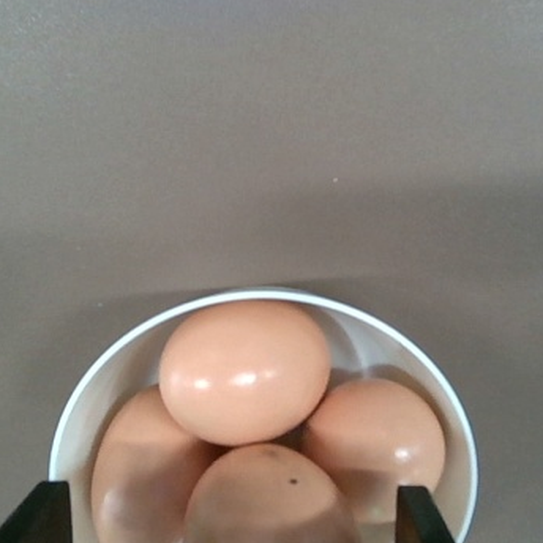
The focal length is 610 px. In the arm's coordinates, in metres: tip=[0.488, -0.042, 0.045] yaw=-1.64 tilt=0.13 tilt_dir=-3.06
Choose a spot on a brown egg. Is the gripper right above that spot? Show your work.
Brown egg: at (272, 534)
Where the gripper would land: (238, 502)
Gap right in the image ≈ 0.008 m
Gap up in the image ≈ 0.008 m (measured in the arm's xy plane; from this camera angle, the point appears below the landing spot)
Image right, in the arm's axes = (cos(yaw), sin(yaw)) = (cos(-1.64), sin(-1.64)) = (-0.069, -0.998)
Image up, in the arm's axes = (-sin(yaw), cos(yaw)) = (0.998, -0.069)
Move = gap right × image right + gap up × image up = 0.008 × (-0.069, -0.998) + 0.008 × (0.998, -0.069) = (0.007, -0.009) m
Target = tip + move = (0.488, -0.042) + (0.007, -0.009) = (0.495, -0.051) m
Length of the move = √(0.007² + (-0.009)²) = 0.011 m
Lined up (within 0.02 m)? 0.011 < 0.02, so yes
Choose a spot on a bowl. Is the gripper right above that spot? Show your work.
Bowl: at (366, 348)
Where the gripper would land: (238, 502)
Gap right in the image ≈ 0.040 m
Gap up in the image ≈ 0.030 m
Image right, in the arm's axes = (cos(yaw), sin(yaw)) = (cos(-1.64), sin(-1.64)) = (-0.069, -0.998)
Image up, in the arm's axes = (-sin(yaw), cos(yaw)) = (0.998, -0.069)
Move = gap right × image right + gap up × image up = 0.040 × (-0.069, -0.998) + 0.030 × (0.998, -0.069) = (0.027, -0.042) m
Target = tip + move = (0.488, -0.042) + (0.027, -0.042) = (0.515, -0.084) m
Length of the move = √(0.027² + (-0.042)²) = 0.050 m
Lined up (within 0.02 m)? 0.050 ≥ 0.02, so no
